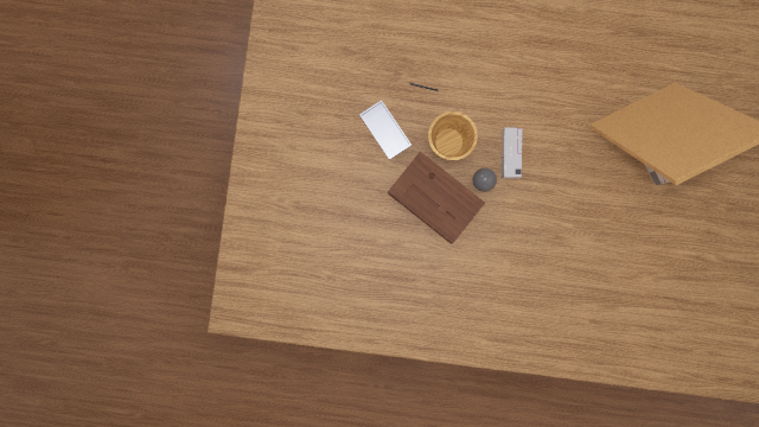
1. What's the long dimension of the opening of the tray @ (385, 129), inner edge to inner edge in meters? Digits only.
0.093
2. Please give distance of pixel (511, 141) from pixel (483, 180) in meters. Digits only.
0.089
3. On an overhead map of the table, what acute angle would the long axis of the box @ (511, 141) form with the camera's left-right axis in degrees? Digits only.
89
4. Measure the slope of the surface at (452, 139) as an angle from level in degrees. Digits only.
0
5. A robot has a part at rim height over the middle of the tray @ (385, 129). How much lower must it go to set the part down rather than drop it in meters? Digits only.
0.010
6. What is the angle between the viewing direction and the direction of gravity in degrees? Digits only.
3
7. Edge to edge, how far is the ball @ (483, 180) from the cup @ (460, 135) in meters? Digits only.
0.037
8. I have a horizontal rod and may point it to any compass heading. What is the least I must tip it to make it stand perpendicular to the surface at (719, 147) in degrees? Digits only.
35
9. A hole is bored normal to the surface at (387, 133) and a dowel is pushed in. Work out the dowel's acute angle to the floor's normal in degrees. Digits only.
0
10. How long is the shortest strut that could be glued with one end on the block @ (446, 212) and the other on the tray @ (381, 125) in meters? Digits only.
0.021
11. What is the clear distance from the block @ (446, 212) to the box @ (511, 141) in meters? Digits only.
0.057
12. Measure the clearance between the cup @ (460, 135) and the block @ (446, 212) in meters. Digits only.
0.013
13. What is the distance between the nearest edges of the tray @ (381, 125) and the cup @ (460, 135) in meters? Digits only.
0.036
